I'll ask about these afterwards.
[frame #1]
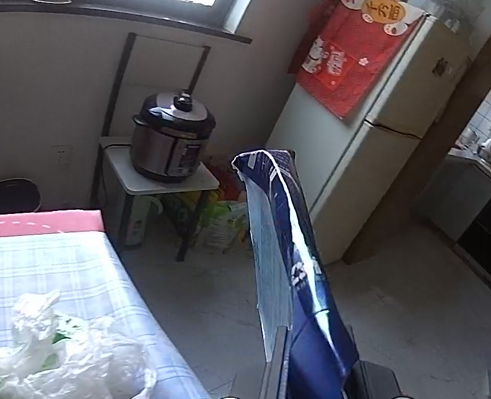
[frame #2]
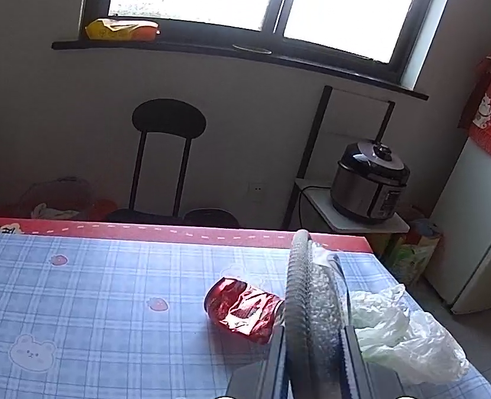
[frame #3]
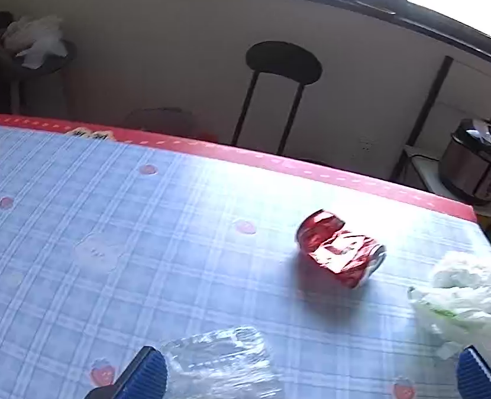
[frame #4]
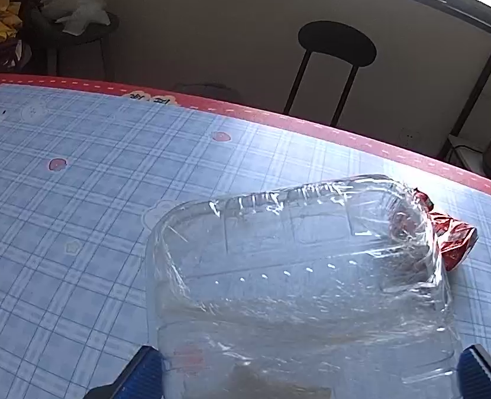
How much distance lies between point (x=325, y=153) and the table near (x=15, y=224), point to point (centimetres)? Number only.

41.1

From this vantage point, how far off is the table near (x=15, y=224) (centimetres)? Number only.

35.1

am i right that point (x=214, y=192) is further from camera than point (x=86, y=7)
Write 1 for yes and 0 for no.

0

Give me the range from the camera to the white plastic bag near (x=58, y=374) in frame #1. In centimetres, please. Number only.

25.3

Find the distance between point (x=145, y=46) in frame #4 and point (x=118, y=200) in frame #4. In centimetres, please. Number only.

105.9

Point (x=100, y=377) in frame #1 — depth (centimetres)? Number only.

27.3

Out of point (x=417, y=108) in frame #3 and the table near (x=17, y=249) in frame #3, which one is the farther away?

point (x=417, y=108) in frame #3

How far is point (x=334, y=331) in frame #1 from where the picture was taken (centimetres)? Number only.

8.7

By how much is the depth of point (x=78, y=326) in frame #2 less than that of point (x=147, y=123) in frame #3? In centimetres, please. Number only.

93.9

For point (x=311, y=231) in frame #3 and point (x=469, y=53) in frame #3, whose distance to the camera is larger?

point (x=469, y=53) in frame #3

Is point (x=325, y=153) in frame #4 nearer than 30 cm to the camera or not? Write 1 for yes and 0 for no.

0

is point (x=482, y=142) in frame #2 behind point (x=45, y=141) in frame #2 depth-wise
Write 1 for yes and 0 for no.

1

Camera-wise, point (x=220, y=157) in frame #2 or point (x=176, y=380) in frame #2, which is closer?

point (x=176, y=380) in frame #2

